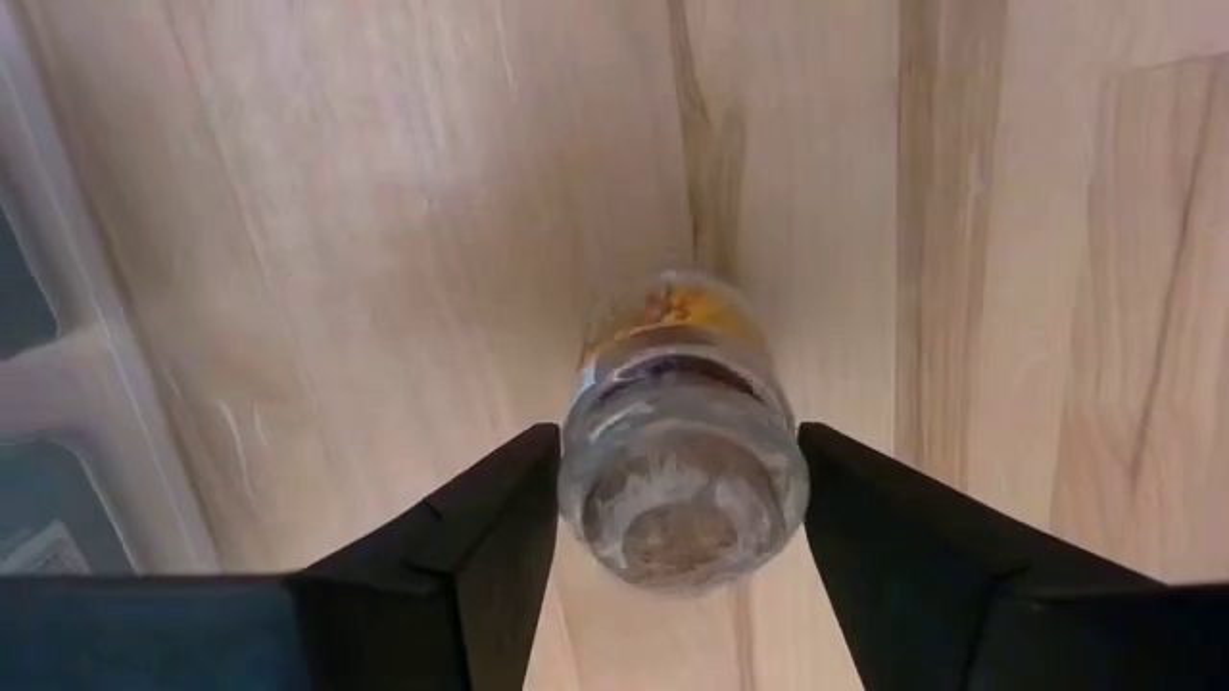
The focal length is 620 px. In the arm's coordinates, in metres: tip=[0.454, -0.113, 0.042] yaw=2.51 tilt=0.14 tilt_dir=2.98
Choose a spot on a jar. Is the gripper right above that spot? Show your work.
Jar: pixel (684, 467)
Where the gripper would land: (677, 460)
Offset right in the picture ≈ -0.003 m
Offset up in the picture ≈ 0.010 m
Picture right, in the arm's axes = (cos(yaw), sin(yaw)) = (cos(2.51), sin(2.51)) = (-0.807, 0.590)
Picture up, in the arm's axes = (-sin(yaw), cos(yaw)) = (-0.590, -0.807)
Move = offset right · picture right + offset up · picture up = -0.003 · (-0.807, 0.590) + 0.010 · (-0.590, -0.807) = (-0.003, -0.010) m
Goal = tip + move = (0.454, -0.113) + (-0.003, -0.010) = (0.451, -0.123) m
Length of the move = √((-0.003)² + (-0.010)²) = 0.010 m
Lined up (within 0.02 m)? 0.010 < 0.02, so yes
